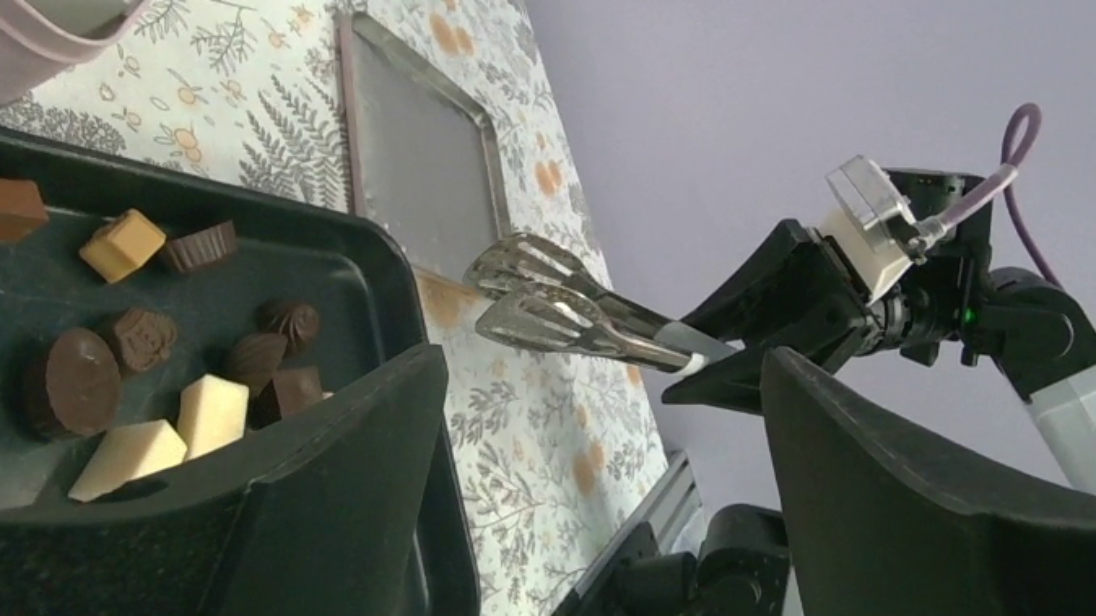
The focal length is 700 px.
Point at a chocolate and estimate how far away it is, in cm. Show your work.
Position in the image: (70, 389)
Endpoints: (67, 332), (77, 434)
Size in the image = sqrt((77 - 67)**2 + (434 - 332)**2) = 102 px
Real size ~ 3.4 cm
Depth = focal length * real size / size in the image = 700 * 3.4 / 102 = 23.3 cm
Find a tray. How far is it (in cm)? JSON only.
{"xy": [420, 129], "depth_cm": 52.5}
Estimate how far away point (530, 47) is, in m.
0.831
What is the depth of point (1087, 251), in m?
0.742
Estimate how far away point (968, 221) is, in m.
0.447
